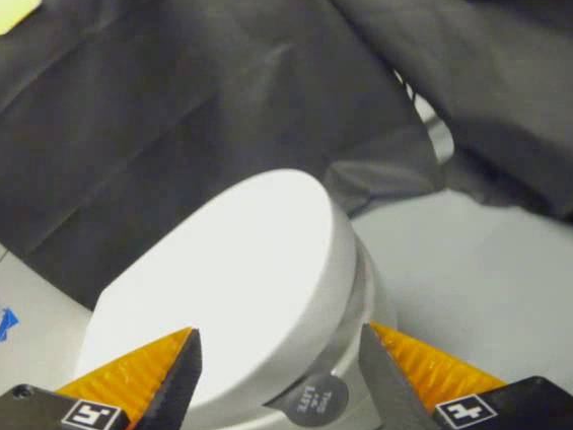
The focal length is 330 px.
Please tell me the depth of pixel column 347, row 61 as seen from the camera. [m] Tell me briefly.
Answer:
The camera sees pixel column 347, row 61 at a depth of 0.823 metres.
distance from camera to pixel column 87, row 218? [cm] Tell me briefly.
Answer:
The depth of pixel column 87, row 218 is 89.8 centimetres.
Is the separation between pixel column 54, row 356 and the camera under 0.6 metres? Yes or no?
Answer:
Yes
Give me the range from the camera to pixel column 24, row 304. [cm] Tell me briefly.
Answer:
Relative to the camera, pixel column 24, row 304 sits at a depth of 38.7 centimetres.
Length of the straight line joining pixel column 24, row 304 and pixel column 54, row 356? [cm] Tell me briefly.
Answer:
The distance of pixel column 24, row 304 from pixel column 54, row 356 is about 11.2 centimetres.
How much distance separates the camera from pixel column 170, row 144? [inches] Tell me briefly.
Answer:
Pixel column 170, row 144 lies at roughly 35.6 inches from the camera.
